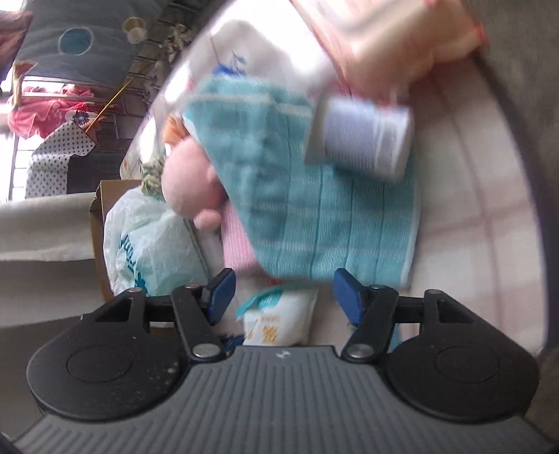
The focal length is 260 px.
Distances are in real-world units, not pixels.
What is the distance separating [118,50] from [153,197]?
4.839 feet

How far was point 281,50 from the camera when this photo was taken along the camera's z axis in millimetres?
235

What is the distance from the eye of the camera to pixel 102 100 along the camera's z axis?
1.605m

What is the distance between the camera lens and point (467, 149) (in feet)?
0.474

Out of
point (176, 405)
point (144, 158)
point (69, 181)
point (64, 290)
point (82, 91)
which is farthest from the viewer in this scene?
point (82, 91)

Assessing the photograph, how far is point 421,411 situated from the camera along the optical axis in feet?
0.117

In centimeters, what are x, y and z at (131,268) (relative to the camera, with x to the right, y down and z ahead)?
(-20.7, 7.0, 31.0)

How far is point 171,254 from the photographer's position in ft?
1.089

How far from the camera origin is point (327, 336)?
9.31 inches

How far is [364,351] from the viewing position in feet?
0.188

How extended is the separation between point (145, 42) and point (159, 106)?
4.159ft

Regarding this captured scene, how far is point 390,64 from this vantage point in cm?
13.9

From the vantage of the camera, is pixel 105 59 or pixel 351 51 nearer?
pixel 351 51

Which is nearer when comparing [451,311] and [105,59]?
[451,311]

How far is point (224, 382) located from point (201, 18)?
58.54 inches

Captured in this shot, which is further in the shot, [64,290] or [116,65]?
[116,65]

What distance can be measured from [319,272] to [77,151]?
162.1 centimetres

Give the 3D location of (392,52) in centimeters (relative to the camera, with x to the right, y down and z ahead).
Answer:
(6.9, -10.4, 13.1)

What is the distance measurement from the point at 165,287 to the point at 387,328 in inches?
12.21

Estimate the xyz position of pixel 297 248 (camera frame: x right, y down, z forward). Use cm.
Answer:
(1.2, 2.7, 22.3)

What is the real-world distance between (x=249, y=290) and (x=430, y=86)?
0.278 m

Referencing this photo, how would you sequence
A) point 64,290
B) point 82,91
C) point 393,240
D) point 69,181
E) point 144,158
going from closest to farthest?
point 393,240, point 144,158, point 64,290, point 69,181, point 82,91

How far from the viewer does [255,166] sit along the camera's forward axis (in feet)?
0.716
